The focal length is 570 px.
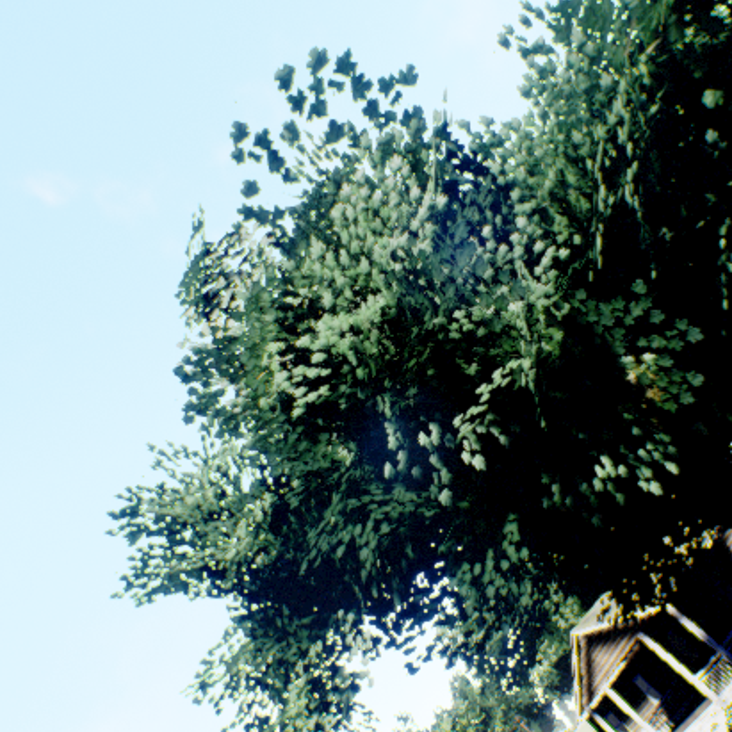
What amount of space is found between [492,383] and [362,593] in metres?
4.85

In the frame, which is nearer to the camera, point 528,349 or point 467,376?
point 528,349

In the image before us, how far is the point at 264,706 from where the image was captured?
343 inches

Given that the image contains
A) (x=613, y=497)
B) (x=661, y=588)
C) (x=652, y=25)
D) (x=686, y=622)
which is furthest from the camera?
(x=686, y=622)

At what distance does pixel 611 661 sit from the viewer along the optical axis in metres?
25.2

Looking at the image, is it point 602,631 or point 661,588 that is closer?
point 661,588

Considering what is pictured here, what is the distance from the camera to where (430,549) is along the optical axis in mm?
9355

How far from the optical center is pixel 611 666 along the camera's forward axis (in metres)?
25.3

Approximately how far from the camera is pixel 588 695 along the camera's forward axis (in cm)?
2742

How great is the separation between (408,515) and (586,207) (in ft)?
15.5

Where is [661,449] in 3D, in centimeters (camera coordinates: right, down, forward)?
(275, 77, 502)

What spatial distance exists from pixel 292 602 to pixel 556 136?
7.81 metres

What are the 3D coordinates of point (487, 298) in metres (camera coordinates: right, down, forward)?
(1.14, -0.63, 5.15)

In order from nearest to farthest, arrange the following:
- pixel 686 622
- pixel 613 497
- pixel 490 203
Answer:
pixel 490 203
pixel 613 497
pixel 686 622

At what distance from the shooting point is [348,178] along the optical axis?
8.24 meters

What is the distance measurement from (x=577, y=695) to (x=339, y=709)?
78.7ft

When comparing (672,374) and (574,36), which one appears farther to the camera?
(574,36)

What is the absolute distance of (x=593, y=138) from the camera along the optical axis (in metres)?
5.99

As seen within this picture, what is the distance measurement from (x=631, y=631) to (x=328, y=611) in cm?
2033

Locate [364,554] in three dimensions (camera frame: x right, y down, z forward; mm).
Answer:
(18, 2158, 6635)

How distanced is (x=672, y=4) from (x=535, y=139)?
2.82 metres

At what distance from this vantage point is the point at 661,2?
480cm

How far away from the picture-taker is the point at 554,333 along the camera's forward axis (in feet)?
18.5
